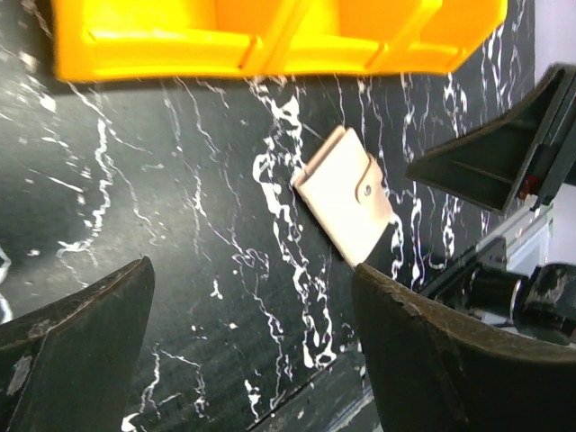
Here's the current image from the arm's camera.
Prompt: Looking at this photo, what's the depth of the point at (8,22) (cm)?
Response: 18.3 centimetres

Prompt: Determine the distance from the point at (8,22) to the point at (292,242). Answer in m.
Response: 0.237 metres

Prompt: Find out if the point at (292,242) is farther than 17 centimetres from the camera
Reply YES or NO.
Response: YES

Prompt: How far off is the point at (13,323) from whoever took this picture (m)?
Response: 0.080 metres

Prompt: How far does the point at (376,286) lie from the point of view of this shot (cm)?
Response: 11.7 centimetres

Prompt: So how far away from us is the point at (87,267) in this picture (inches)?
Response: 8.8 inches

